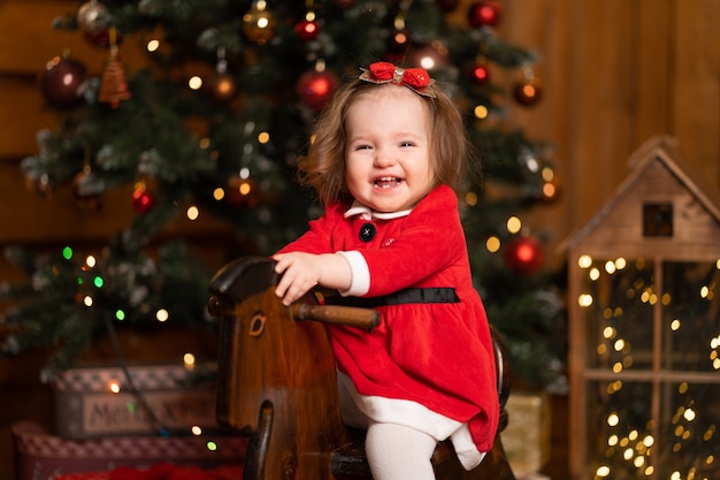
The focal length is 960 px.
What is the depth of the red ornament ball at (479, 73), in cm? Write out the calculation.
Edges: (479, 62), (479, 84)
Real span ≈ 5.1 cm
Span in the image = 84 - 62 = 22 px
Depth = focal length * real span / span in the image = 960 * 5.1 / 22 = 222.5 cm
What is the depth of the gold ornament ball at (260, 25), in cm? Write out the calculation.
Edges: (258, 1), (258, 44)
Real span ≈ 9.1 cm
Span in the image = 44 - 1 = 43 px
Depth = focal length * real span / span in the image = 960 * 9.1 / 43 = 203.2 cm
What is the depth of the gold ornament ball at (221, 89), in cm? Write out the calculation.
Edges: (223, 74), (223, 101)
Real span ≈ 6.3 cm
Span in the image = 101 - 74 = 27 px
Depth = focal length * real span / span in the image = 960 * 6.3 / 27 = 224.0 cm
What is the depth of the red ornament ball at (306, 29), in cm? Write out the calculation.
Edges: (295, 30), (318, 30)
Real span ≈ 5.0 cm
Span in the image = 318 - 295 = 23 px
Depth = focal length * real span / span in the image = 960 * 5.0 / 23 = 208.7 cm
